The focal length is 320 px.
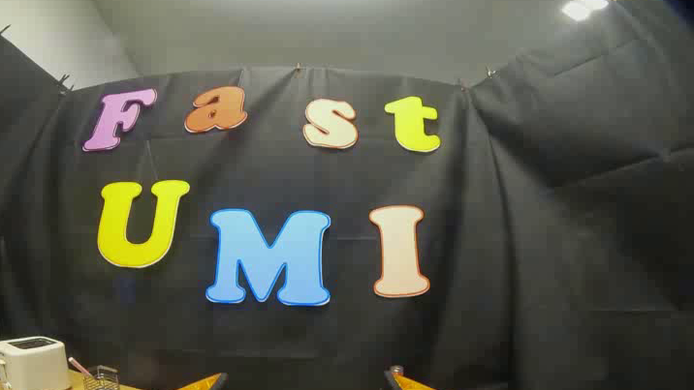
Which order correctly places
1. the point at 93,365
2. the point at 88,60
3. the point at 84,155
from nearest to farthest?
1. the point at 93,365
2. the point at 84,155
3. the point at 88,60

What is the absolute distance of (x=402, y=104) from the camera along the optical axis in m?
1.153

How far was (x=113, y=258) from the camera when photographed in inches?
29.54

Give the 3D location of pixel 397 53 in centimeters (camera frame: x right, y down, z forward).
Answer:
(35.7, -107.3, 186.2)

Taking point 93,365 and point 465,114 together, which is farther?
point 465,114

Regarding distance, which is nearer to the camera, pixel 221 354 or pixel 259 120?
pixel 221 354

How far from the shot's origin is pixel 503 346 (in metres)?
0.758

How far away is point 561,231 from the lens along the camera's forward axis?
66.8 centimetres

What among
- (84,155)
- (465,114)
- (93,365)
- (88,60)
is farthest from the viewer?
(88,60)

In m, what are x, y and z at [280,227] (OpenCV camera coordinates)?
(-0.193, 0.107, 0.887)

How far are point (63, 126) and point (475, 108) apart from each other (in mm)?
1656

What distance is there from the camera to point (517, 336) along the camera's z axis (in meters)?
0.667

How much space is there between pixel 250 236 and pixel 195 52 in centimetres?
188.0

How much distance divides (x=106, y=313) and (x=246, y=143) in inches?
30.72

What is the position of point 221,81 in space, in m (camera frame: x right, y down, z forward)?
(-0.483, -0.546, 1.127)

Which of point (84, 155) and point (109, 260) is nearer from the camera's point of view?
point (109, 260)

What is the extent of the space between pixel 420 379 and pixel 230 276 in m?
0.668

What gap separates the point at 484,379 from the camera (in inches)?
28.60

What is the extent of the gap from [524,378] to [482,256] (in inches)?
16.93

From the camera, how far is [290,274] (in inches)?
32.78

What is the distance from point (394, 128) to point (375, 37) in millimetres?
1128

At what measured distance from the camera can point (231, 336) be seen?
0.742m

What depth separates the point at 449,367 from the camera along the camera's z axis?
0.760m
